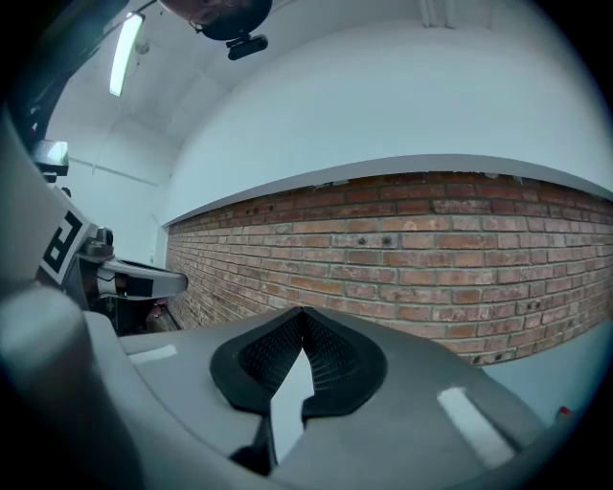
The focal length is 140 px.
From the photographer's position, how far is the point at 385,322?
1.329ft

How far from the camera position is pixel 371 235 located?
1.539 ft

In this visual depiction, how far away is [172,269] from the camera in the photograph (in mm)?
1568

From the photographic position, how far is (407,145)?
30.9cm

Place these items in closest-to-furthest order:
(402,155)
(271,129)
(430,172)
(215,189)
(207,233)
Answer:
(402,155) < (430,172) < (271,129) < (215,189) < (207,233)

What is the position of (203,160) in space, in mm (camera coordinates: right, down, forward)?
(-931, -738, 1040)

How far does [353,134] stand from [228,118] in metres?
1.277

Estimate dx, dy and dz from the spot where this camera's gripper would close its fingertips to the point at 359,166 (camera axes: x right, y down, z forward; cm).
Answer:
(17.0, -28.3, 28.9)

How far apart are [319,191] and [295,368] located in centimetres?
67.2

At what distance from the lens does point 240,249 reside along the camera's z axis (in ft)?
2.615

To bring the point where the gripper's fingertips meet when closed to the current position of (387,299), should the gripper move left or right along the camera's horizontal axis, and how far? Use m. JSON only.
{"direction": "right", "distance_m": 0.272}

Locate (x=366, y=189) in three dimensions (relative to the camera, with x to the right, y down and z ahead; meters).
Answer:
(0.222, -0.194, 0.492)

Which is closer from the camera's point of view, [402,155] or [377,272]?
[402,155]

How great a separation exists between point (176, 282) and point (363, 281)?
1.601 ft

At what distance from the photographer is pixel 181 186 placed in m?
1.337

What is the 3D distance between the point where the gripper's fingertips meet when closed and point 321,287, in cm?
44.9

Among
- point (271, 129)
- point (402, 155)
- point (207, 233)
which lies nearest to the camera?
point (402, 155)

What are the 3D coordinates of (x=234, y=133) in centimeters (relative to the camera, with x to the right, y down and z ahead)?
(-50.5, -75.9, 80.8)

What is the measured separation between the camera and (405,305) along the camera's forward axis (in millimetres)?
383

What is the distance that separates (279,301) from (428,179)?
2.525 feet

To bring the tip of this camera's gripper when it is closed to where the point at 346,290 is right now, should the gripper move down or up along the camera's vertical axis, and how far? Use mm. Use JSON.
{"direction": "down", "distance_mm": 121}

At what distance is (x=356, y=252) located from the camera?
487 mm

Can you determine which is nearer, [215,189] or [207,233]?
[215,189]

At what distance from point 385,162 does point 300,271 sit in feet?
1.622

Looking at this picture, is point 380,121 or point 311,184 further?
point 311,184

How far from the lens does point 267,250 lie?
2.267 ft

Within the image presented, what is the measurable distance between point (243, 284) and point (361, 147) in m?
0.829
